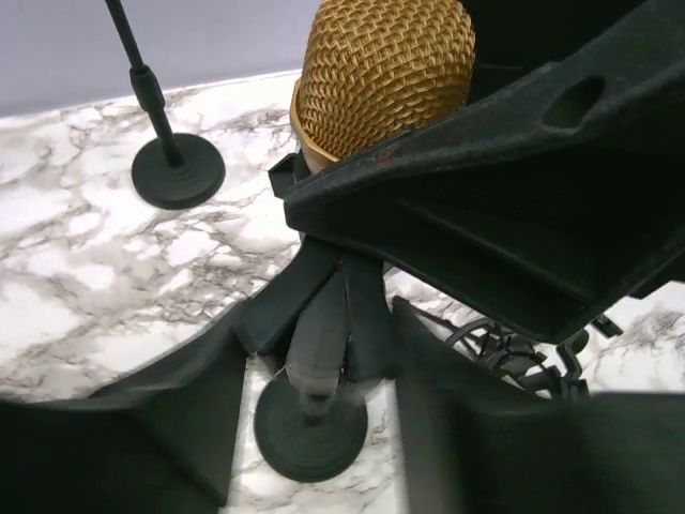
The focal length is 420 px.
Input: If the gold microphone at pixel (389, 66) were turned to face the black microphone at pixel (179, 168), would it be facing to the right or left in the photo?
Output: left
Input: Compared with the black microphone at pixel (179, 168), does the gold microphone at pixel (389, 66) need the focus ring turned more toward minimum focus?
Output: yes
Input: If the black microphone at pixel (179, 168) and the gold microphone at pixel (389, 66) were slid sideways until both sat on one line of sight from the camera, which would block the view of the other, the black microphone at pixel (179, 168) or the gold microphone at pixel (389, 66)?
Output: the gold microphone
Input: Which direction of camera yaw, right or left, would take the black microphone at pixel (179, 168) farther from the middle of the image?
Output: right
